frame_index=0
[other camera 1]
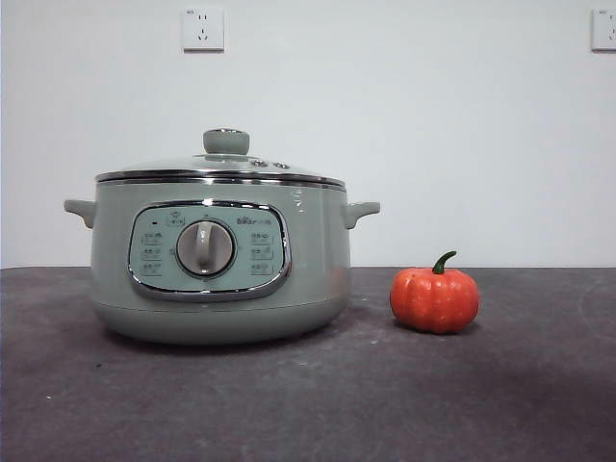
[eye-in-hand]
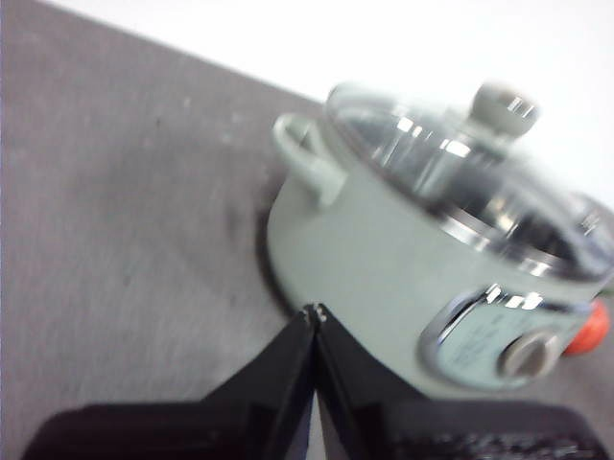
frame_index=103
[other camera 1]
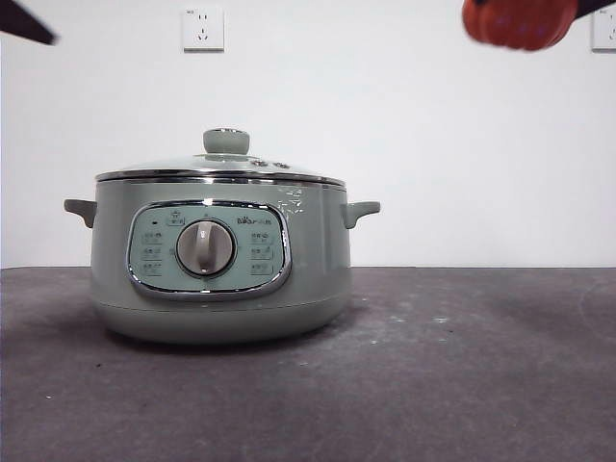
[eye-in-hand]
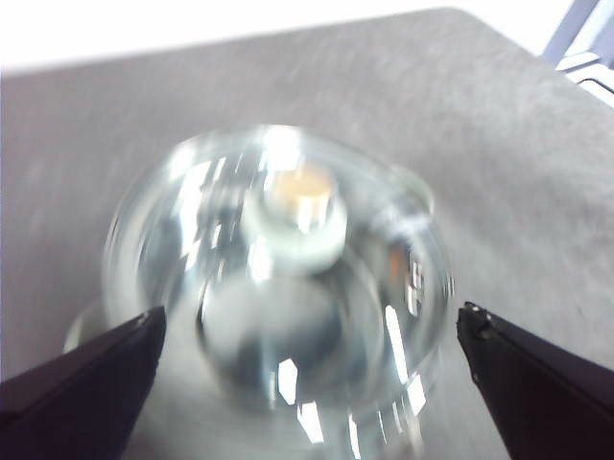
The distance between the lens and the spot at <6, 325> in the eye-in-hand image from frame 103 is 38 centimetres.
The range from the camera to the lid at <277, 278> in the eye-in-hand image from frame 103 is 44 centimetres.
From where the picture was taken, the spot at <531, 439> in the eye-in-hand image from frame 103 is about 10 centimetres away.
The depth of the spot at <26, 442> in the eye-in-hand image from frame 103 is 8 centimetres.
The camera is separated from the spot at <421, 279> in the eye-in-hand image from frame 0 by 25 centimetres.
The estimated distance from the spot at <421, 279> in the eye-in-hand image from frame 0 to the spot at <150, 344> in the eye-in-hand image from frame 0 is 17 centimetres.
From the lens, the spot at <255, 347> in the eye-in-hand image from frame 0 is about 29 centimetres away.
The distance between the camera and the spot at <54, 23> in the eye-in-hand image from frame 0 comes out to 60 centimetres.
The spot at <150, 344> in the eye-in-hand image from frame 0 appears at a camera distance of 26 centimetres.
